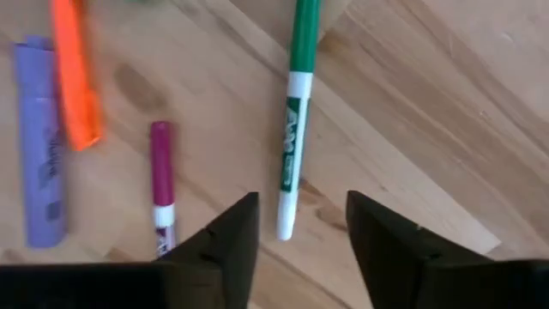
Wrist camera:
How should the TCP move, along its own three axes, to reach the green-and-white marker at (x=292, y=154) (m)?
0.00 m to the left, 0.01 m up and 0.03 m forward
